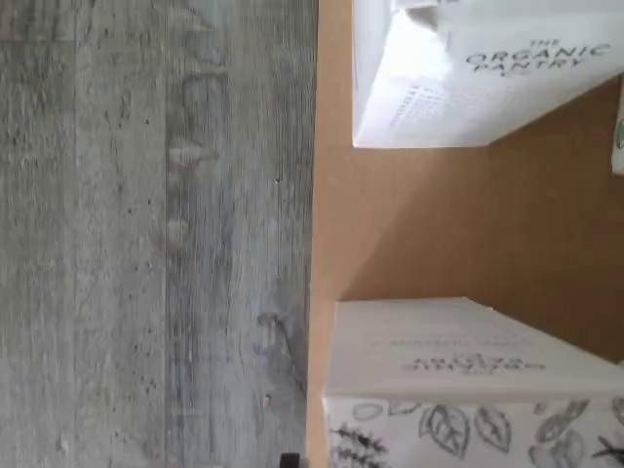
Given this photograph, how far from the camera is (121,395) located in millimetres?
367

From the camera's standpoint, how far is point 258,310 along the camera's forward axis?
367mm

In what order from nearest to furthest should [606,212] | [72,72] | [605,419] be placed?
[605,419] < [606,212] < [72,72]

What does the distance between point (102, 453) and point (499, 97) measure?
1.061ft

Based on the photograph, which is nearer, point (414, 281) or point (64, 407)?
point (414, 281)

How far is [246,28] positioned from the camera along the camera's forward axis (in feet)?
1.187

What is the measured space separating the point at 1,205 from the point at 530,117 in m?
0.312

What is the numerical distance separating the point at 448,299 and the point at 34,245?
0.252 metres

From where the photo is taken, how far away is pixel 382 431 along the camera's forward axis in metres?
0.109

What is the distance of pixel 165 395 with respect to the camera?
36.7 centimetres

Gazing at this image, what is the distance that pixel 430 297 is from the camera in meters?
0.294

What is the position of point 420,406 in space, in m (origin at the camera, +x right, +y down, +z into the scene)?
(0.018, 0.029, 0.108)

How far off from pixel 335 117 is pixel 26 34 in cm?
20.8

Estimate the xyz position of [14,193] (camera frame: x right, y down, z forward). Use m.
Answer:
(-0.188, -0.031, 0.363)

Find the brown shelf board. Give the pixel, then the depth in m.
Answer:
[409,223], 0.293 m

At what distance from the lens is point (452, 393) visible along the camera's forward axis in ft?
0.362

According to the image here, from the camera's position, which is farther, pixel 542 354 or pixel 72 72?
pixel 72 72

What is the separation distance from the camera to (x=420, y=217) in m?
0.293
